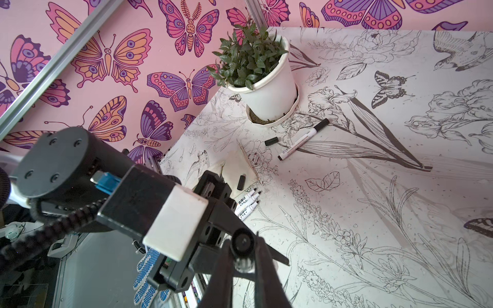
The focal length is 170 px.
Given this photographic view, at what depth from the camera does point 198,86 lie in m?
0.740

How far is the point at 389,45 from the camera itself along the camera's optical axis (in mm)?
407

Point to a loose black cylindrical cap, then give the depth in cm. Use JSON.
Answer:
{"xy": [271, 140], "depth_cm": 45.0}

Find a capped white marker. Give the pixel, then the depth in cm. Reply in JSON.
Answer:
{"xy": [298, 144], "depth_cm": 40.5}

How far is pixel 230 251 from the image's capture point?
0.082 meters

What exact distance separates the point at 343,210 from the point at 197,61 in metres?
0.680

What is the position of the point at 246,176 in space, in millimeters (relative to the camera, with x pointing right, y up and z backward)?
(12, -65, -447)

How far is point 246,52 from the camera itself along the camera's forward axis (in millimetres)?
379

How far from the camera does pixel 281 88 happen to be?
40.4 centimetres

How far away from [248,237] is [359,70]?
0.489 m

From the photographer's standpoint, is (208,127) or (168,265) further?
(208,127)

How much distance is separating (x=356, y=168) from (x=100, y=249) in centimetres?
85.2

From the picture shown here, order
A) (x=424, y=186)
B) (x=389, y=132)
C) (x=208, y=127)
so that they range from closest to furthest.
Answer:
(x=424, y=186), (x=389, y=132), (x=208, y=127)

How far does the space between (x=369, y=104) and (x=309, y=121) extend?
125mm

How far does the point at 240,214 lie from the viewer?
0.404 m

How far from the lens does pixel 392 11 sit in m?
0.410

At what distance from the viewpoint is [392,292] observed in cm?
24.1

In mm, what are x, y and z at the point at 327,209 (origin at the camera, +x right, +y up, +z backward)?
(161, -105, -326)

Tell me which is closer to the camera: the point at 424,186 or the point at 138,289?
the point at 424,186
